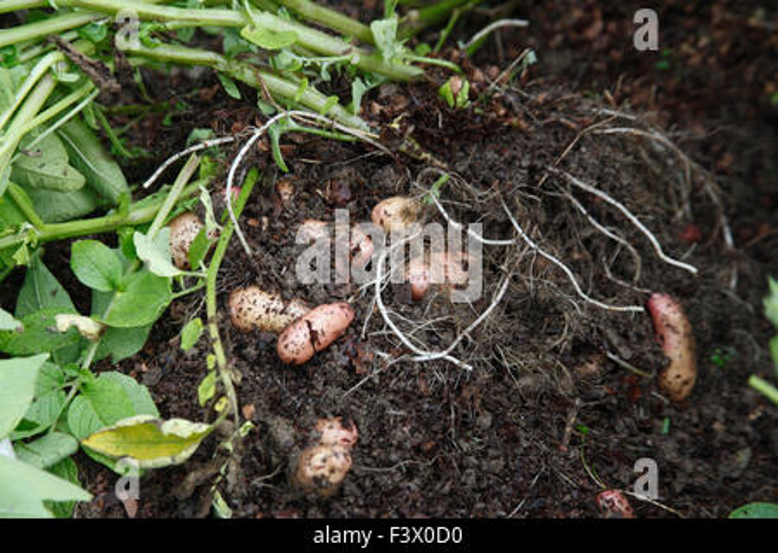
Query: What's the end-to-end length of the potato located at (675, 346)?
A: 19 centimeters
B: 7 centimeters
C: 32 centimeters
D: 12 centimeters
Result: B: 7 centimeters
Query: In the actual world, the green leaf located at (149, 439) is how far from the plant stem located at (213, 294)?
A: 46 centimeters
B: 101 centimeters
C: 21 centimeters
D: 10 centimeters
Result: D: 10 centimeters
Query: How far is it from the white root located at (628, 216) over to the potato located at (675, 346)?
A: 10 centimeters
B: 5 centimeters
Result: A: 10 centimeters
